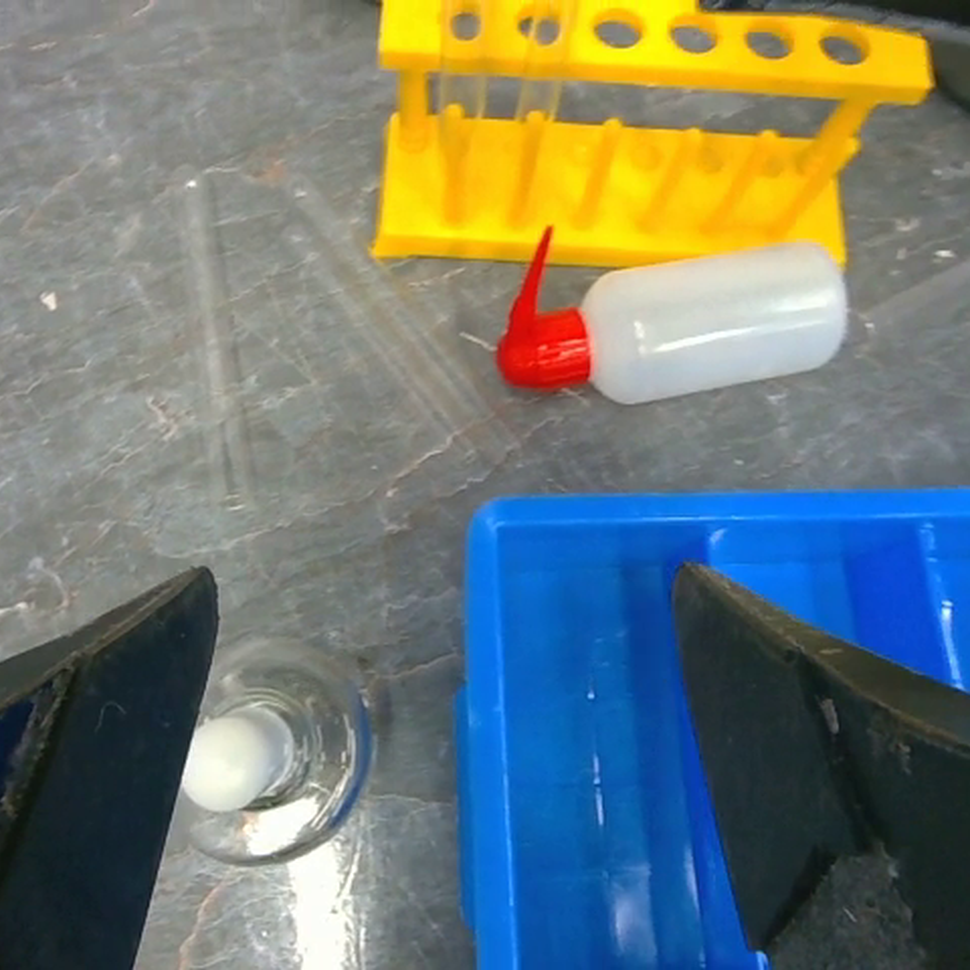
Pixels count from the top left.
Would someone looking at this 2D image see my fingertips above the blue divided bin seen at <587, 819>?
Yes.
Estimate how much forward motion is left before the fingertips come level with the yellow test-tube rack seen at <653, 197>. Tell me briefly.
About 258 mm along the axis.
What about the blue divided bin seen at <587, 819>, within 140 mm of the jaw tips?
no
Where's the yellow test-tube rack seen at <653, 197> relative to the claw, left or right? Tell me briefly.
Right, no doubt.
